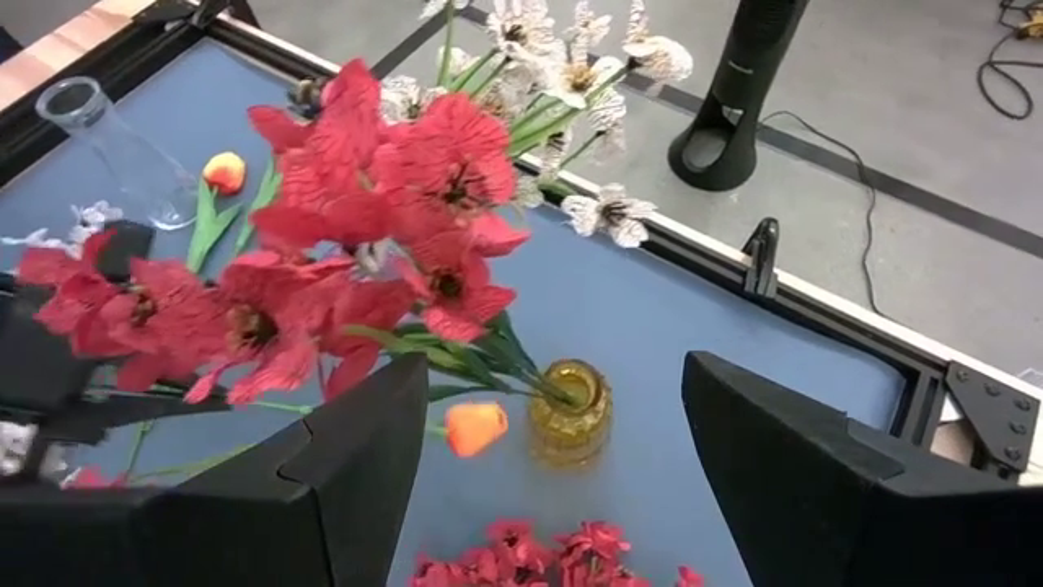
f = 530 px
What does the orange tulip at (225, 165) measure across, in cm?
about 3.8 centimeters

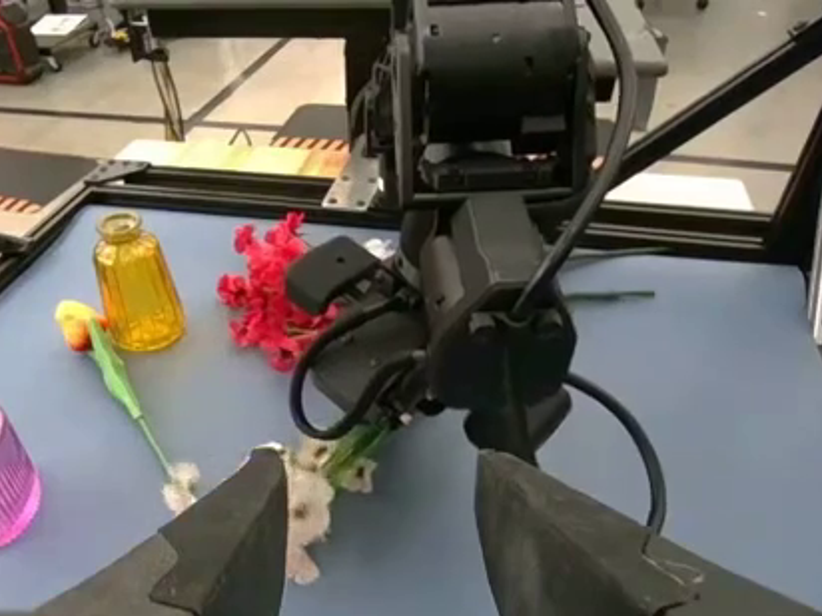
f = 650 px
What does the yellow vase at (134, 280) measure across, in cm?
about 5.6 centimeters

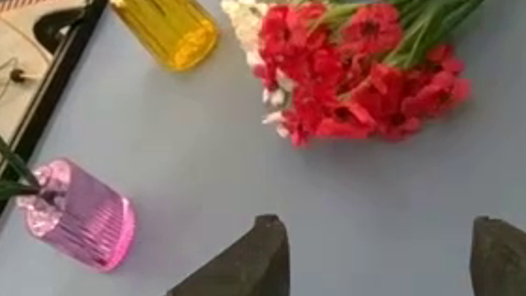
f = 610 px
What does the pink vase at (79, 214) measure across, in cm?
about 7.6 centimeters

